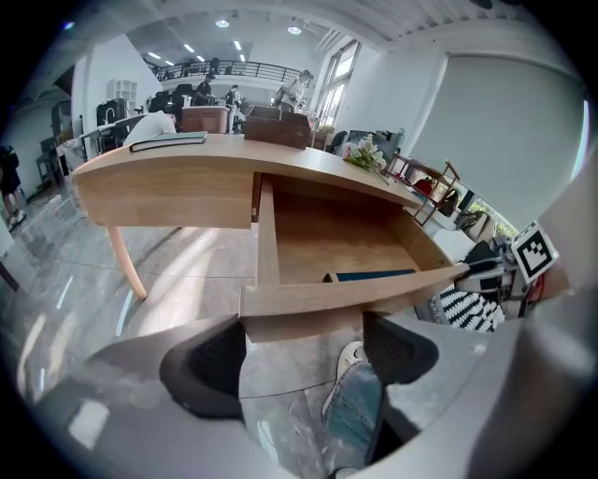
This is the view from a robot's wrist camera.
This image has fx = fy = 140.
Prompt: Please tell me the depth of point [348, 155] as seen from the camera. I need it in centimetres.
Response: 46.4

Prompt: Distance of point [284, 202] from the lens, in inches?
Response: 11.1

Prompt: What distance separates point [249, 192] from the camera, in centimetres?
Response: 20.5

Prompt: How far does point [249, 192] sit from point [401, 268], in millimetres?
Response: 299

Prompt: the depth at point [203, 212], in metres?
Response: 0.207

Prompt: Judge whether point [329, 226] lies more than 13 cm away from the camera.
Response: Yes.

